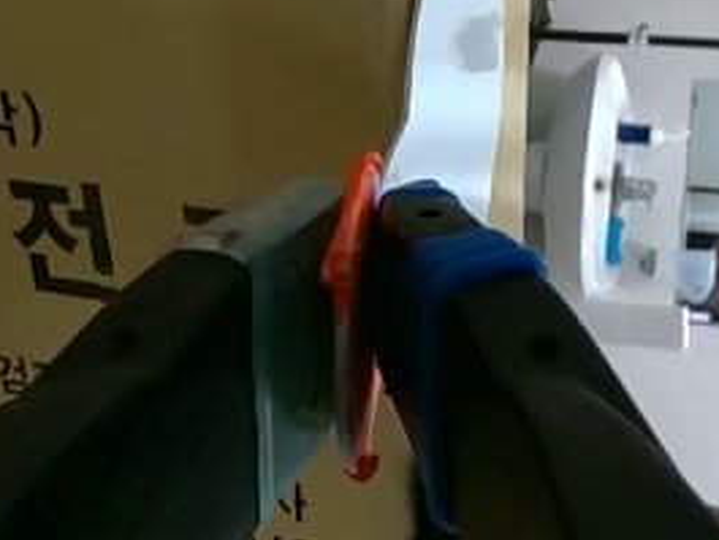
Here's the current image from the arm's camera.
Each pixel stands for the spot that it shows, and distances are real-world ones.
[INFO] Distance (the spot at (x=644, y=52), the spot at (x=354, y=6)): 2.66 m
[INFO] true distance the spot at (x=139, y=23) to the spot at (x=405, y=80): 0.04 m
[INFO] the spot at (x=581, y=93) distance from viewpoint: 2.28 m
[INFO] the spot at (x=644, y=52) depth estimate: 2.64 m
